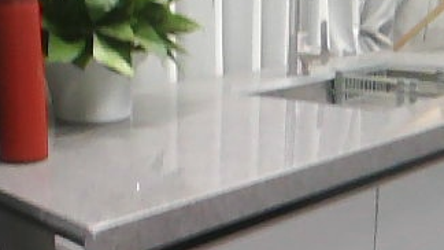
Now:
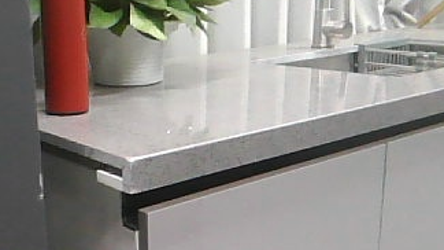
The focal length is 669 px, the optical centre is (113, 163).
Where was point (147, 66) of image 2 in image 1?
[113, 99]
